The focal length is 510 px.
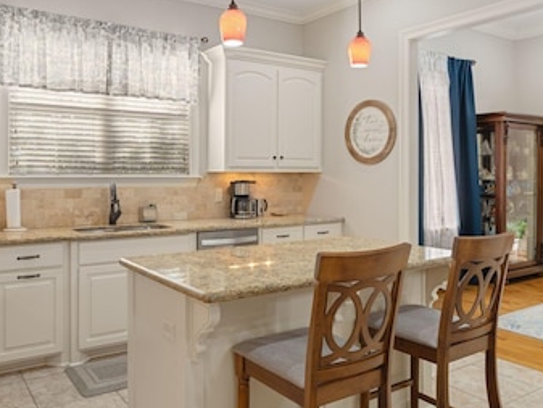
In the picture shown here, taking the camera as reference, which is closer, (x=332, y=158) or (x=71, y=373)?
(x=71, y=373)

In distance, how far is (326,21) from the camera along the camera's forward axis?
506cm

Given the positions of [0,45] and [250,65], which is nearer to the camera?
[0,45]

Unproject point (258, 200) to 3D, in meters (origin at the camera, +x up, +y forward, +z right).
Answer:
(0.04, 4.96, -0.14)

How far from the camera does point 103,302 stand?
11.7 feet

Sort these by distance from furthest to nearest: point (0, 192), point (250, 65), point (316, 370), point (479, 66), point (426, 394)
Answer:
point (479, 66), point (250, 65), point (0, 192), point (426, 394), point (316, 370)

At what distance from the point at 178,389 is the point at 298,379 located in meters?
0.55

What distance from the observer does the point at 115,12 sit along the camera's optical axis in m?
4.06

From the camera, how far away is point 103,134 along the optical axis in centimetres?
406

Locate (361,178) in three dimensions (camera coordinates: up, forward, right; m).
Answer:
(0.25, 4.76, 0.82)

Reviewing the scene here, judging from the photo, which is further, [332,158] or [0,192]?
[332,158]

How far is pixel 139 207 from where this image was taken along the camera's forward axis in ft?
14.1

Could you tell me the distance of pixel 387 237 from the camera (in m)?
4.53

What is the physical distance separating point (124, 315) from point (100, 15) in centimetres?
241

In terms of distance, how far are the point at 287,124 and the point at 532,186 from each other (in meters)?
3.54

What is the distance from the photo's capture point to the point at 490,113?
242 inches

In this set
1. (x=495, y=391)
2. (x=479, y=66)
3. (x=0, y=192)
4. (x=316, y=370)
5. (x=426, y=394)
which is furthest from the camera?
(x=479, y=66)

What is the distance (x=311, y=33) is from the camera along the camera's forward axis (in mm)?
5252

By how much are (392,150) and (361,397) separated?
7.88 feet

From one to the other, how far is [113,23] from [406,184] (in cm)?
280

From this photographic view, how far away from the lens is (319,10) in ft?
16.6

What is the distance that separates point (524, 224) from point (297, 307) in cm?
505

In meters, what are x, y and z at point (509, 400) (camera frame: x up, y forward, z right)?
(-1.15, 3.23, 1.40)
